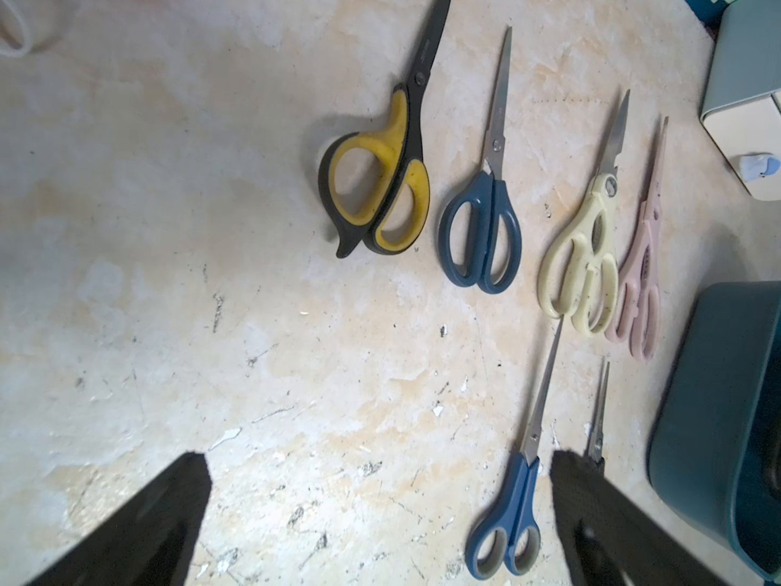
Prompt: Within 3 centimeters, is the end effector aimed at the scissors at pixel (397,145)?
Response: no

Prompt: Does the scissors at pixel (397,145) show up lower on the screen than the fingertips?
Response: No.

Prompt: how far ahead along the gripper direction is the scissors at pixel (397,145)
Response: Around 13.9 centimeters forward.

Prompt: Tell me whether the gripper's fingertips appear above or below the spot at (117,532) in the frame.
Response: In the frame, the gripper's fingertips are above the spot at (117,532).

